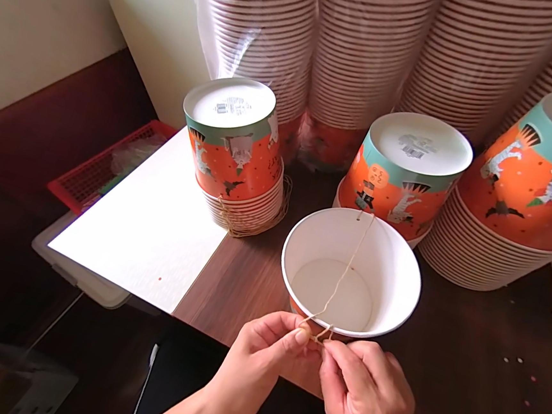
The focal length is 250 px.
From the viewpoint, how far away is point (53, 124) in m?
0.91

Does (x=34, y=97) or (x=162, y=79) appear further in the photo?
(x=162, y=79)

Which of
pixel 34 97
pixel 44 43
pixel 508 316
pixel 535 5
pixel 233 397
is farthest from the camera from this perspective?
pixel 44 43

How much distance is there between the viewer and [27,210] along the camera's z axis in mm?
1018

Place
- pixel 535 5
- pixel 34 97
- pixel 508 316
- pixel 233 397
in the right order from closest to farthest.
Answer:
pixel 233 397, pixel 535 5, pixel 508 316, pixel 34 97

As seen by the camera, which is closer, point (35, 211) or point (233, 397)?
point (233, 397)

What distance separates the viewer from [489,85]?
1.177 ft

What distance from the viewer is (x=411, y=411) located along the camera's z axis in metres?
0.22

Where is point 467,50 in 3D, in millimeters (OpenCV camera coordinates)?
(267, -219, 353)

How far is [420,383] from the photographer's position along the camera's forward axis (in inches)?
14.03

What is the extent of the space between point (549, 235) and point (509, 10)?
280 mm

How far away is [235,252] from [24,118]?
87.6 cm

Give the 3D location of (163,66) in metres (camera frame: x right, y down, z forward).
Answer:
(-0.489, -0.608, 1.096)

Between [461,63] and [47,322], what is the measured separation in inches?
59.27

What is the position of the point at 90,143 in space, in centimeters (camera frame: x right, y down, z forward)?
(-83.3, -28.6, 113.3)

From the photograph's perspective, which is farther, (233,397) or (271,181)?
(271,181)

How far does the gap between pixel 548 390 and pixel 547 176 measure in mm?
303

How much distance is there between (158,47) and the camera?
3.432 feet

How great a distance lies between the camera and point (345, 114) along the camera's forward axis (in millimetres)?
449

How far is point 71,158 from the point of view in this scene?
109.0 cm

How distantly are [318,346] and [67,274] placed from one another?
2.915 feet

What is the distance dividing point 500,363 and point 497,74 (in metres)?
0.41

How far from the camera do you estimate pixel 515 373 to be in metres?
0.36
